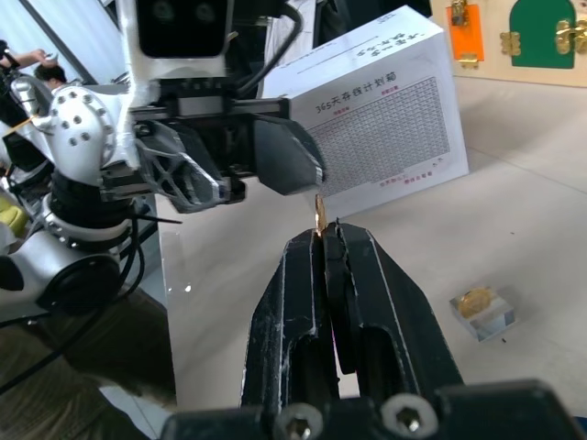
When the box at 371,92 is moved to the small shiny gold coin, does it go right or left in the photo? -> right
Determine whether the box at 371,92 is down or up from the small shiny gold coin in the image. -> up
